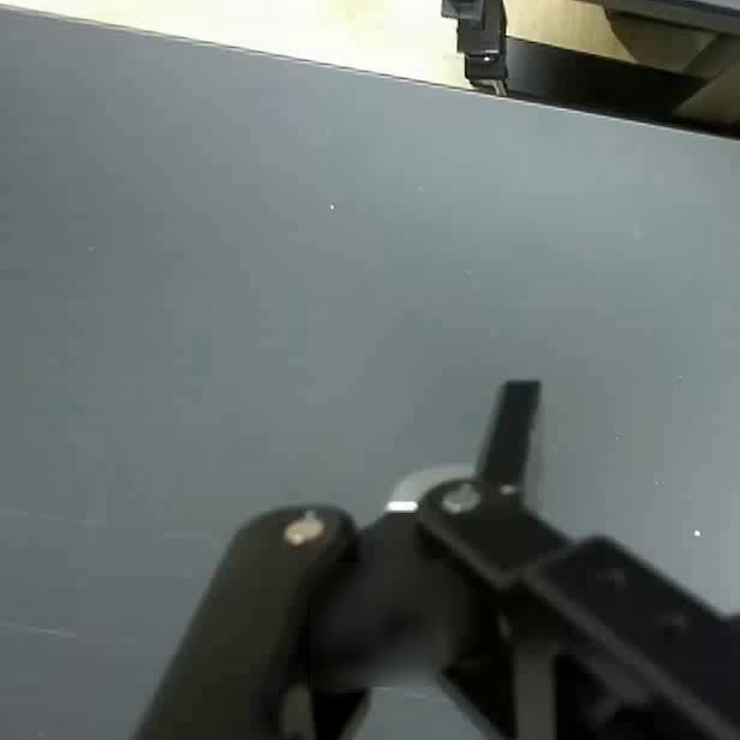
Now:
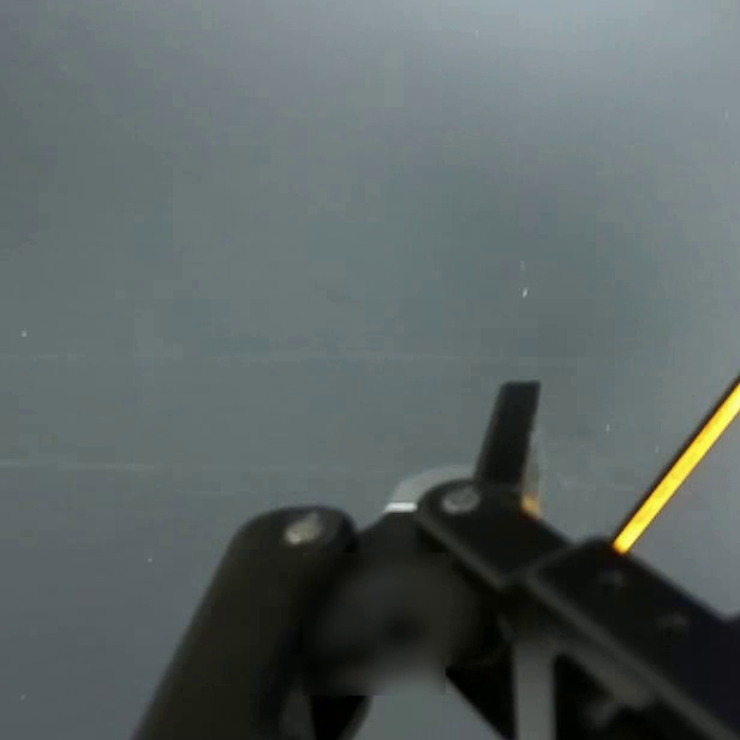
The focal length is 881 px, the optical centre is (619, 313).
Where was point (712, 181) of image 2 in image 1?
[661, 433]
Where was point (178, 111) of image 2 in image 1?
[185, 301]
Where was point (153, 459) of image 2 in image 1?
[75, 625]
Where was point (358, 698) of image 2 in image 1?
on the gripper
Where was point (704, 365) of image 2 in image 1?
hidden
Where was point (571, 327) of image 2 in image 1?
hidden
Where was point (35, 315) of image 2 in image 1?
out of view
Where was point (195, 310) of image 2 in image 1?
[154, 484]
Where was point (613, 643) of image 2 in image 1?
on the gripper
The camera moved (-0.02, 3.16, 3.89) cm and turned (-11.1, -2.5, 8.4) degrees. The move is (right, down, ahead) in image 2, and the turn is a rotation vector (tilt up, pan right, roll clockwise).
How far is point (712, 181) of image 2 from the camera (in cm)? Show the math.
Same point in image 1: (661, 433)
Lens distortion: small
Corrected for the turn = (661, 433) rotated by (11.1, 2.5, -8.4) degrees = (704, 252)
Shift in y = 252 − 181 = 71 px
Pixels from centre = 252 − 313 = -61 px
Depth = (focal length × move down − pixels from centre × move ahead) / shift = (881 × 3.16 − (-61) × 3.89) / 71 = (2783.96 − (-237.29)) / 71 = 3021.25 / 71 = 42.6 cm
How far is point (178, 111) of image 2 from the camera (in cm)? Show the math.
Same point in image 1: (185, 301)
Lens distortion: small
Corrected for the turn = (185, 301) rotated by (11.1, 2.5, -8.4) degrees = (216, 191)
Shift in y = 191 − 111 = 80 px
Pixels from centre = 191 − 313 = -122 px
Depth = (focal length × move down − pixels from centre × move ahead) / shift = (881 × 3.16 − (-122) × 3.89) / 80 = (2783.96 − (-474.58)) / 80 = 3258.54 / 80 = 40.7 cm
